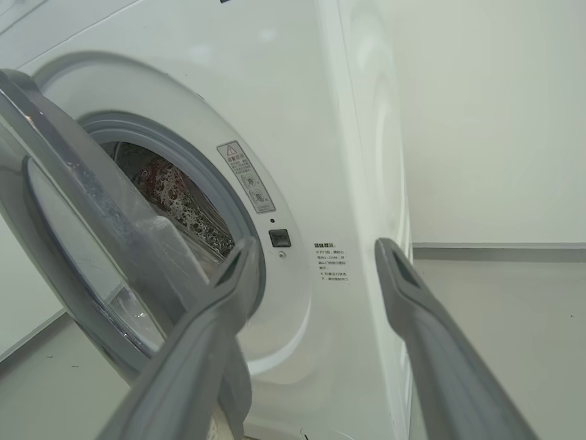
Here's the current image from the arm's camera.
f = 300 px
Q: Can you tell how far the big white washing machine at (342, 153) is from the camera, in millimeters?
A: 228 mm
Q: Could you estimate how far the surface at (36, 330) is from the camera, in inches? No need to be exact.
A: 38 in
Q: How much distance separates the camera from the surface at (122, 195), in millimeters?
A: 174 mm
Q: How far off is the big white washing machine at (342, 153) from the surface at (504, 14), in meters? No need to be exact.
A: 0.64 m
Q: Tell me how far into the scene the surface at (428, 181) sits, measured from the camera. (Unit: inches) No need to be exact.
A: 30 in
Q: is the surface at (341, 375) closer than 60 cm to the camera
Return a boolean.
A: true
